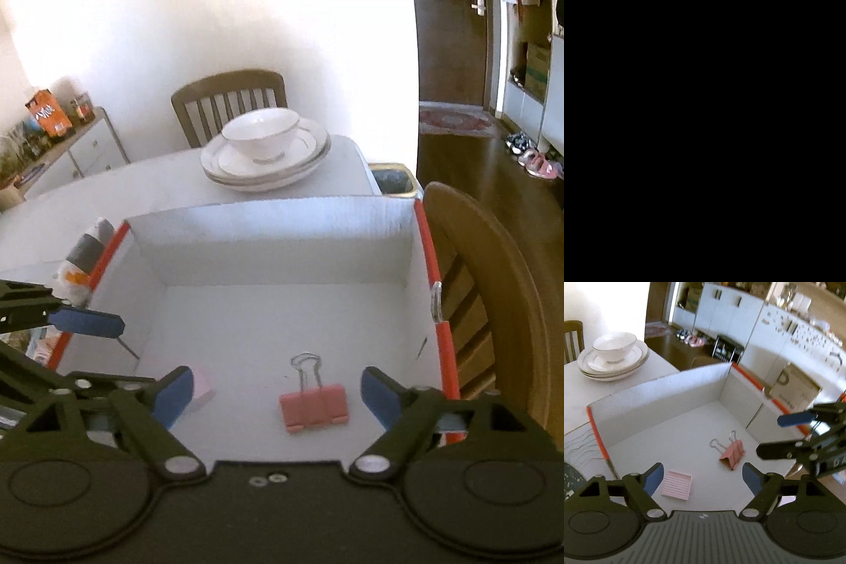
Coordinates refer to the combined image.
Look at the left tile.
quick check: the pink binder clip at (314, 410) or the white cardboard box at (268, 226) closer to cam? the pink binder clip
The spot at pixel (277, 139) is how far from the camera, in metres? About 0.407 metres.
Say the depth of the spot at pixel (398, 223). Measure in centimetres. The camera is 25.5 centimetres from the spot at pixel (398, 223).
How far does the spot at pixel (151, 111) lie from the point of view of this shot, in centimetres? Estimated at 113.9 centimetres.
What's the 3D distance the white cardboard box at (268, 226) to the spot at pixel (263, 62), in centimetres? I'd say 102.1 centimetres.
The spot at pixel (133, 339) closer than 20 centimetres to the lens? no
